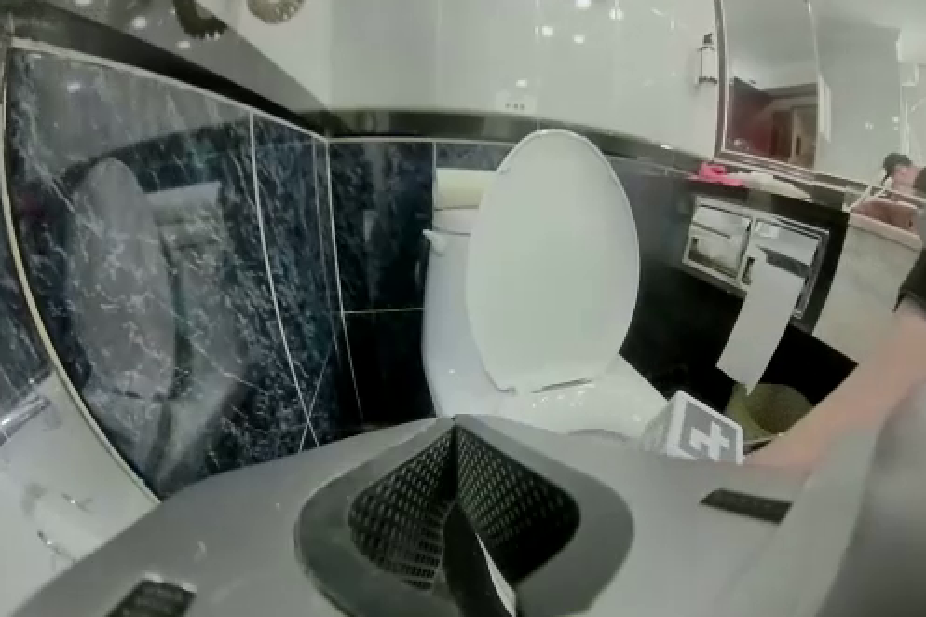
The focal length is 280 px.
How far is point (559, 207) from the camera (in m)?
0.455
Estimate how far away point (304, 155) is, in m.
0.390
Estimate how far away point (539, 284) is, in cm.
46.4
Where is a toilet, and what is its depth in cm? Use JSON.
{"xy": [535, 267], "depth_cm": 45.9}
